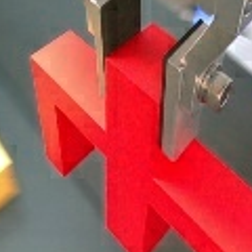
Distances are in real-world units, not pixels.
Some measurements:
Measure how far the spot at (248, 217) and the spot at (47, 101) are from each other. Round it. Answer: 13 centimeters.
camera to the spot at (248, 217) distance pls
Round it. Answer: 14 centimeters.
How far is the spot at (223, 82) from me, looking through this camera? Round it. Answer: 12 centimeters.
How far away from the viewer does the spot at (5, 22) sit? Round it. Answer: 58 centimeters.
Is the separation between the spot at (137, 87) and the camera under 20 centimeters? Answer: Yep.
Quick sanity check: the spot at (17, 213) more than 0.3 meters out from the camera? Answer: Yep.
